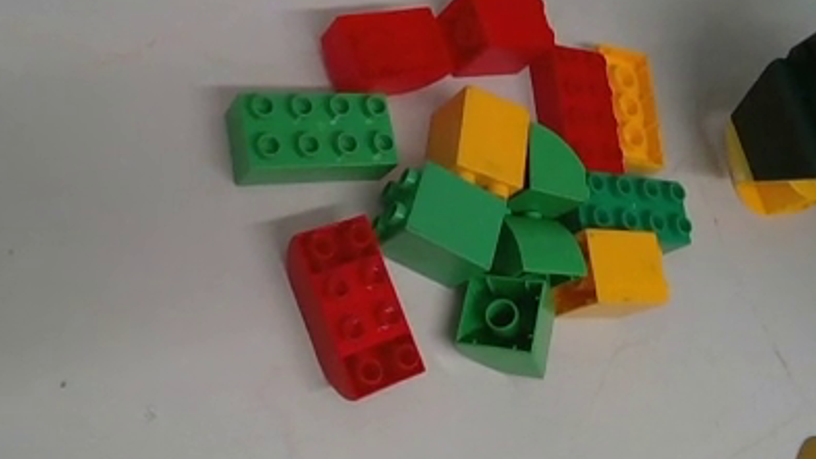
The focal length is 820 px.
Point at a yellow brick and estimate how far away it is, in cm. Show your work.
Location: (480, 129)
Edge pixels: (434, 113), (525, 159)
Apparent size = √((525 − 434)² + (159 − 113)²) = 102 px
Real size ≈ 4.3 cm
Depth = focal length × real size / apparent size = 820 × 4.3 / 102 = 34.6 cm
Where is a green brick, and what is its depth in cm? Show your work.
Location: (291, 138)
Edge pixels: (229, 138), (393, 138)
Apparent size = 393 − 229 = 164 px
Real size ≈ 6.5 cm
Depth = focal length × real size / apparent size = 820 × 6.5 / 164 = 32.5 cm
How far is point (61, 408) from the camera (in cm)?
26.4
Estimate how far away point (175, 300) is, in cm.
29.1
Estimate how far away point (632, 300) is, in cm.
33.7
